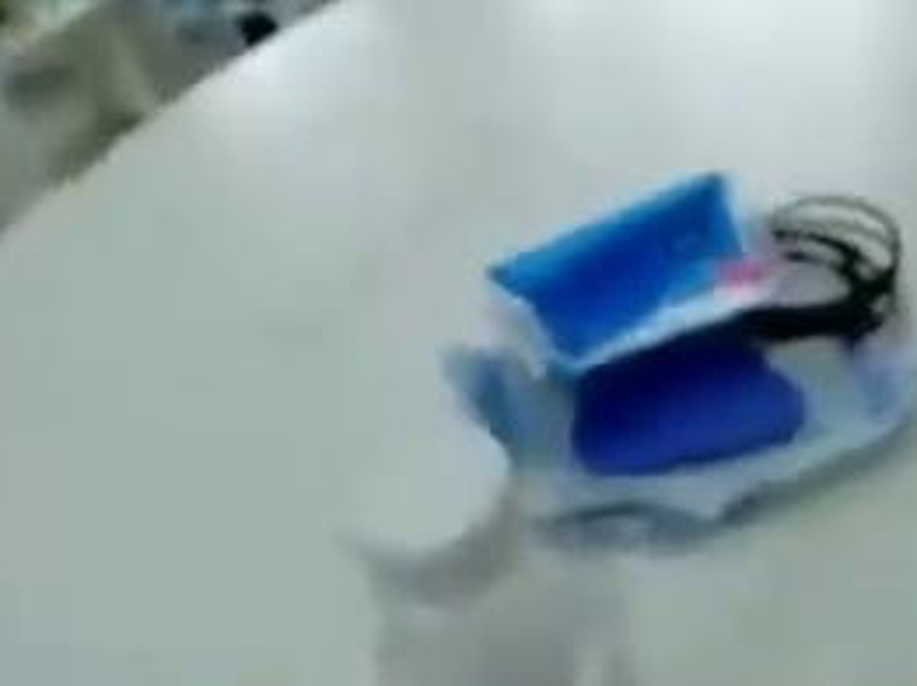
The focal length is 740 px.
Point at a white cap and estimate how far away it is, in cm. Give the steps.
Position in the image: (435, 498)
Endpoints: (352, 542), (512, 479)
Size in pixels = √((512 - 352)² + (542 - 479)²) = 172 px
True size ≈ 2.9 cm
Depth = focal length × true size / size in pixels = 740 × 2.9 / 172 = 12.5 cm
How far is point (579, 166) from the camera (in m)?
0.534
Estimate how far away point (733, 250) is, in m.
0.357
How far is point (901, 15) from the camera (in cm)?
67.4
